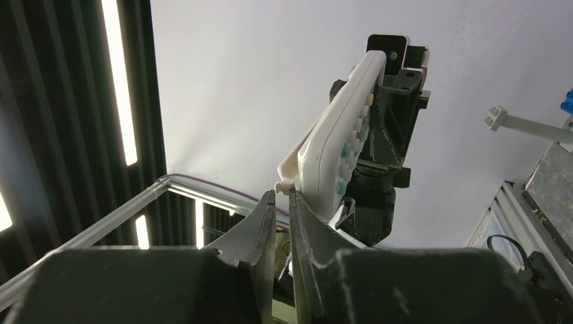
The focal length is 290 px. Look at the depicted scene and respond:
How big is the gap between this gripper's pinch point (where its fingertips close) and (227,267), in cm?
10.8

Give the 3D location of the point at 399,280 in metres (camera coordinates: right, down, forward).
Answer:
(0.012, 0.013, 0.032)

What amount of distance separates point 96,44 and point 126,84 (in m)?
0.32

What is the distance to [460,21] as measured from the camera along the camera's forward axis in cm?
54.7

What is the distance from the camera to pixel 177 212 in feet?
10.45

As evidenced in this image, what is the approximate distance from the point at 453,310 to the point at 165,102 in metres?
0.94

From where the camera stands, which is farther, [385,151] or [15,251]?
[15,251]

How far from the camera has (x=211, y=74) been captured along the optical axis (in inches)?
30.49

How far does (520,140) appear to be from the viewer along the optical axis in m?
0.60

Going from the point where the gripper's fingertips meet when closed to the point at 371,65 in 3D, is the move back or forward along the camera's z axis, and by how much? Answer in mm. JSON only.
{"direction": "forward", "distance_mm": 53}

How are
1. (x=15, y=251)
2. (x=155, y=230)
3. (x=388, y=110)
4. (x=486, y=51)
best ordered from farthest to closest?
1. (x=155, y=230)
2. (x=15, y=251)
3. (x=486, y=51)
4. (x=388, y=110)

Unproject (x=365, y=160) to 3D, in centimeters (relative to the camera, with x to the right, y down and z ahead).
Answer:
(7.4, -0.2, 26.9)

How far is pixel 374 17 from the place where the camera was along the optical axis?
0.59m

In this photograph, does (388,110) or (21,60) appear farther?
(21,60)

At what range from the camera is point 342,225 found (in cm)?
38.4

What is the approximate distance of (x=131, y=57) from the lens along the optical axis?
6.967ft

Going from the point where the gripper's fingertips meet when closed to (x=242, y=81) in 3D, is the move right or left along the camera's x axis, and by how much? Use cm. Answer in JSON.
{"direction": "left", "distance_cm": 10.9}

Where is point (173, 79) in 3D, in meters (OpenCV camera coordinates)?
(-0.313, -0.233, 0.821)

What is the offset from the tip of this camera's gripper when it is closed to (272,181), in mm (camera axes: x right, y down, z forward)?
(-35, 40, 710)

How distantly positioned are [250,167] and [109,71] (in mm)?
1702

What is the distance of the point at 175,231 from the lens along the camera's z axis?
127.06 inches

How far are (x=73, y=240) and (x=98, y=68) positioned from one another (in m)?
1.63

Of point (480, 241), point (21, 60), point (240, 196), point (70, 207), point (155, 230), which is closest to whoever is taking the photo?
point (480, 241)

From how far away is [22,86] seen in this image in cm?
158.5

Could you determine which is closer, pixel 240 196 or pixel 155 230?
pixel 240 196

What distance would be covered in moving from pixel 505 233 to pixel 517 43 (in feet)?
1.20

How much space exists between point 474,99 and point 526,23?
147 millimetres
